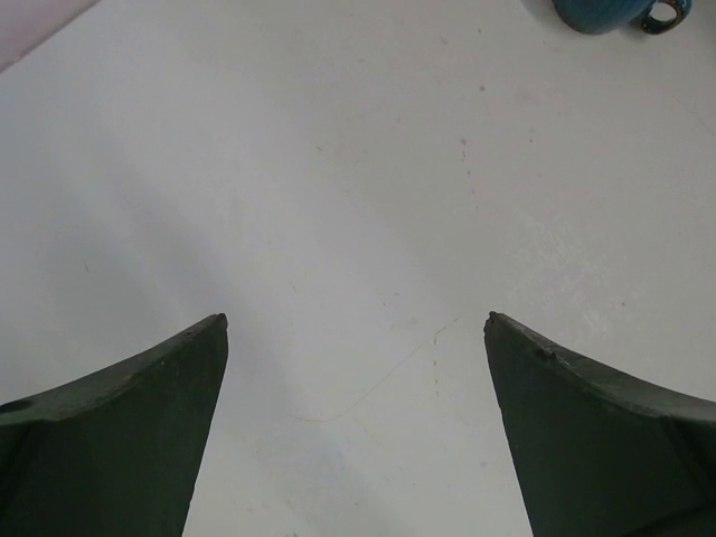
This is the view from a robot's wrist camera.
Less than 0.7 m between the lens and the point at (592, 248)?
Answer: yes
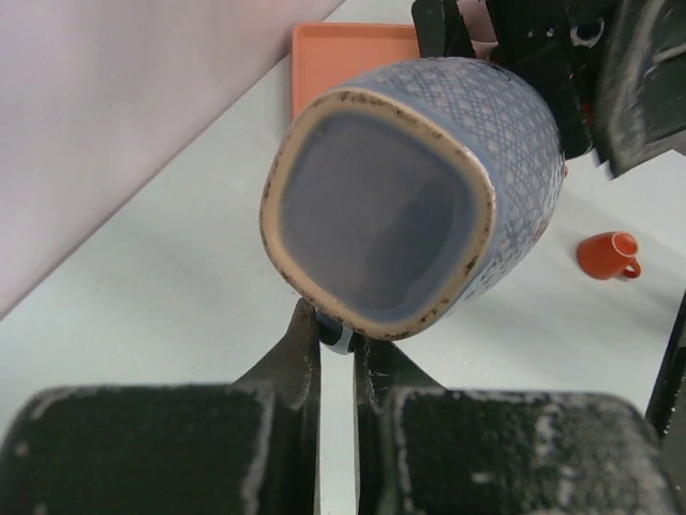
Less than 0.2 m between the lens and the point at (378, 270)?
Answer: yes
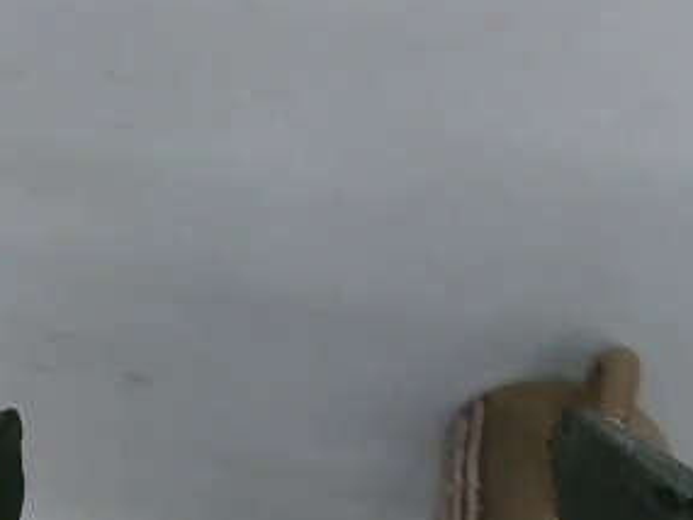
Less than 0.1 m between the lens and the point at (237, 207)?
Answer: no
